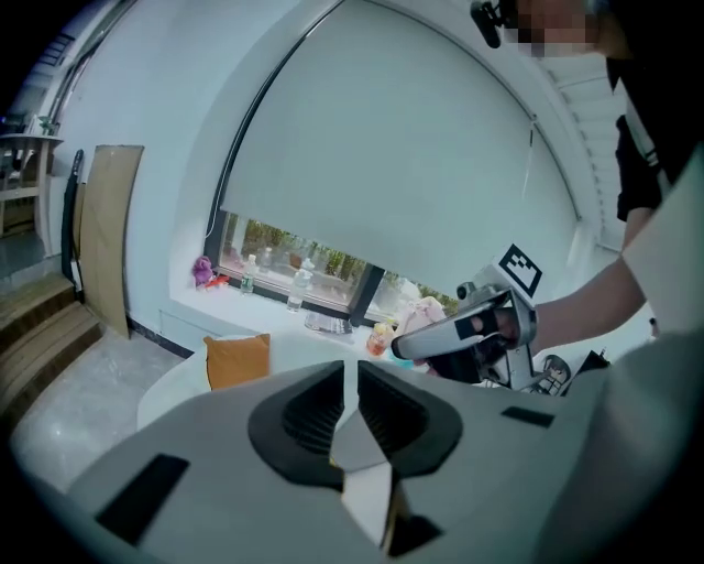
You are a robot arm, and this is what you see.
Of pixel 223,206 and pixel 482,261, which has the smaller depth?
pixel 223,206

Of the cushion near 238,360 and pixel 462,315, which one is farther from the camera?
the cushion near 238,360

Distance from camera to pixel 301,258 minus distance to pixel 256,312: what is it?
29.0cm

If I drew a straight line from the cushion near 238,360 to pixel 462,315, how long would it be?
49.5cm

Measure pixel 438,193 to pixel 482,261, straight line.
52.4cm

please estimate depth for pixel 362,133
63.3cm

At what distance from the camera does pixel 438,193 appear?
75.0cm

